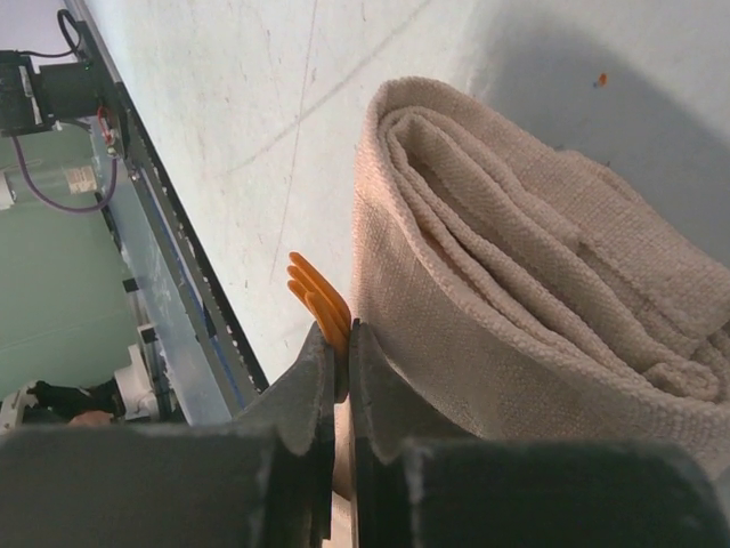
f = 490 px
Along the viewing direction, how far away is the spot at (706, 144) in cm? Number only.
8.0

Between the spot at (683, 140) and the spot at (7, 313), which is nearer the lens?
spot at (683, 140)

Distance of the spot at (643, 355) from the lens in cm? Number only.
8.0

